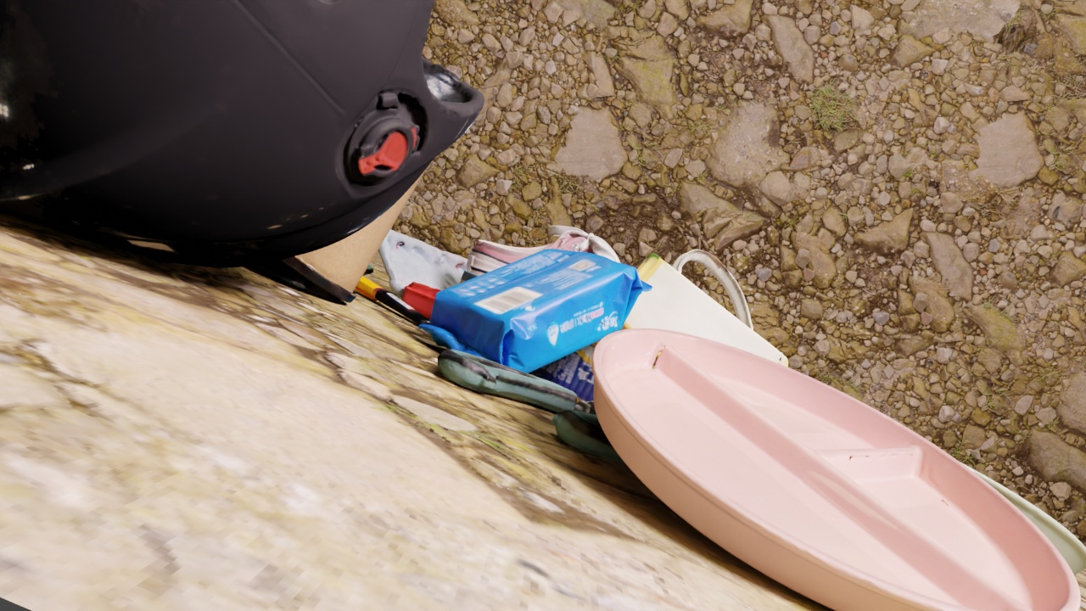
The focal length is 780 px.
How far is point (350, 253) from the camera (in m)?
0.541
